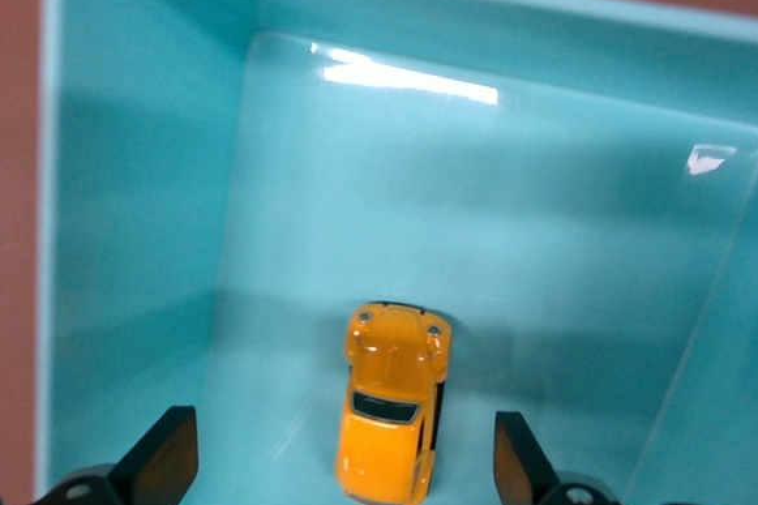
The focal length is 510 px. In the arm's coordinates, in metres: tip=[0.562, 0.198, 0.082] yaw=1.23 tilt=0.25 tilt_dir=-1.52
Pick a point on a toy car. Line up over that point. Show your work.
Toy car: at (392, 423)
Going straight down, the gripper lands at: (384, 368)
Error right in the picture ≈ 0.005 m
Error up in the picture ≈ -0.022 m
Picture right, in the arm's axes = (cos(yaw), sin(yaw)) = (cos(1.23), sin(1.23)) = (0.334, 0.942)
Picture up, in the arm's axes = (-sin(yaw), cos(yaw)) = (-0.942, 0.334)
Move = error right · picture right + error up · picture up = 0.005 · (0.334, 0.942) + (-0.022) · (-0.942, 0.334) = (0.022, -0.003) m
Goal = tip + move = (0.562, 0.198) + (0.022, -0.003) = (0.584, 0.195) m
Length of the move = √(0.022² + (-0.003)²) = 0.022 m
Lined up before moving (within 0.02 m)? 0.022 ≥ 0.02, so no
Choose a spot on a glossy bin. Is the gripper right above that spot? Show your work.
Glossy bin: at (140, 191)
Going straight down, the gripper lands at: (384, 368)
Error right in the picture ≈ -0.086 m
Error up in the picture ≈ 0.079 m
Picture right, in the arm's axes = (cos(yaw), sin(yaw)) = (cos(1.23), sin(1.23)) = (0.334, 0.942)
Picture up, in the arm's axes = (-sin(yaw), cos(yaw)) = (-0.942, 0.334)
Move = error right · picture right + error up · picture up = -0.086 · (0.334, 0.942) + 0.079 · (-0.942, 0.334) = (-0.103, -0.055) m
Goal = tip + move = (0.562, 0.198) + (-0.103, -0.055) = (0.459, 0.143) m
Length of the move = √((-0.103)² + (-0.055)²) = 0.117 m
Lined up (within 0.02 m)? 0.117 ≥ 0.02, so no
